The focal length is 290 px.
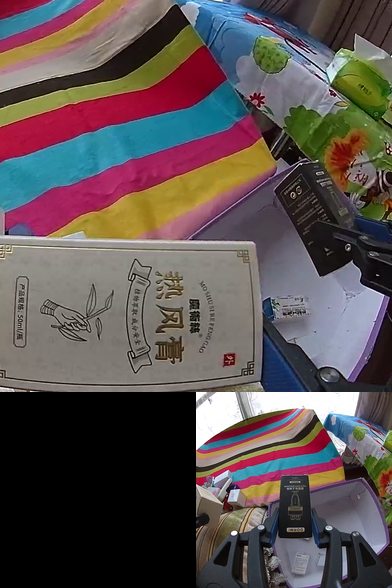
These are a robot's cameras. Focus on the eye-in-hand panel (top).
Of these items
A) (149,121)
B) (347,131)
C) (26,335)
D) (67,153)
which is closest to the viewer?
(26,335)

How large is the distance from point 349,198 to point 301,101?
207 mm

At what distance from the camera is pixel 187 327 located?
8.5 cm

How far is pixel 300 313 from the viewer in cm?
37.7

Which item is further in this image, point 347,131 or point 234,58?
point 234,58

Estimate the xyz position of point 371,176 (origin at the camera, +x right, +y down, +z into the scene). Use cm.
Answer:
(34.2, -4.6, 49.0)

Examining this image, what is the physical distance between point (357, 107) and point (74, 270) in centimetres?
58.7

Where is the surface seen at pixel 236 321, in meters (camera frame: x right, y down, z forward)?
(0.015, 0.041, 0.090)

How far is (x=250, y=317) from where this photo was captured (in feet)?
0.304

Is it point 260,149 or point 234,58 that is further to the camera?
point 234,58

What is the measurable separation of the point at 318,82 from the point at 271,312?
0.415 metres

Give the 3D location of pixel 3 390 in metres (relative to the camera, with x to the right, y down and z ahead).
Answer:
(-0.112, 0.121, 0.121)

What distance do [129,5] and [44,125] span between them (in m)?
0.296

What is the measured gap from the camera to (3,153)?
0.891 ft

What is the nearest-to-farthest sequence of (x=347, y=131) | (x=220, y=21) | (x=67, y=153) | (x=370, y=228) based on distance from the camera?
1. (x=370, y=228)
2. (x=67, y=153)
3. (x=347, y=131)
4. (x=220, y=21)

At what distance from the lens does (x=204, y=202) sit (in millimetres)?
325

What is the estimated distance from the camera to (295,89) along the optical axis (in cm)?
53.6

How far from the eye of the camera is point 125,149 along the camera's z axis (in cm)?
33.7

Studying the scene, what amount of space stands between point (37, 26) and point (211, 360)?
608 millimetres

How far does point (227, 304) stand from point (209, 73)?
422 mm

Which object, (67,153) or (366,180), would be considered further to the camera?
(366,180)

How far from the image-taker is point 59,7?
464mm

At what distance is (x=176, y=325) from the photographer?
0.276ft
